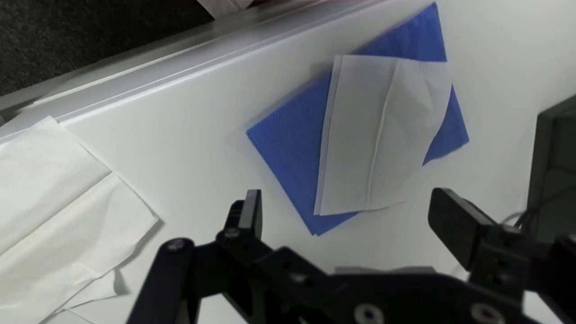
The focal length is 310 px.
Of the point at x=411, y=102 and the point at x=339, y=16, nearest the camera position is the point at x=339, y=16.
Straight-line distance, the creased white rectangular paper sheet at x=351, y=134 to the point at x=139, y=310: 313 millimetres.
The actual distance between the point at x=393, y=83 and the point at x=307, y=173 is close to 142 millimetres.
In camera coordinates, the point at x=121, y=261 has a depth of 345 millimetres.
